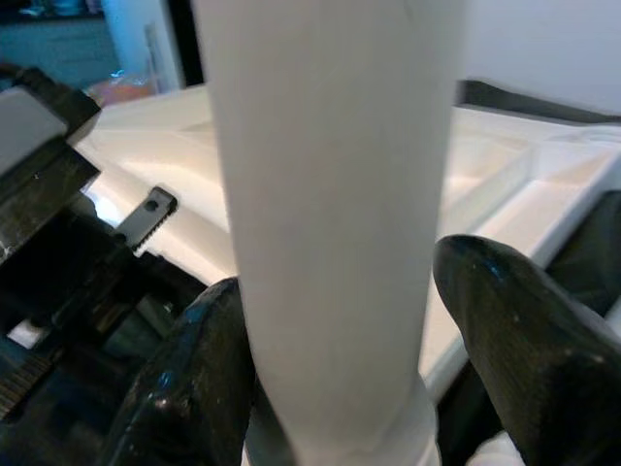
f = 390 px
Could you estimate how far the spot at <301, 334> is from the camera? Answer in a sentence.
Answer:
Measured from the camera, the spot at <301, 334> is 6.2 cm away.
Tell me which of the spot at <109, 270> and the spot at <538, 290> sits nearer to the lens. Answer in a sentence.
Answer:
Of the spot at <109, 270> and the spot at <538, 290>, the lower depth value goes to the spot at <538, 290>.
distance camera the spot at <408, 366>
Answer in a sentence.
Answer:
The estimated depth of the spot at <408, 366> from the camera is 7.1 cm.
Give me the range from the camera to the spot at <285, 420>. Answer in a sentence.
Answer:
From the viewpoint of this photo, the spot at <285, 420> is 7.1 cm away.
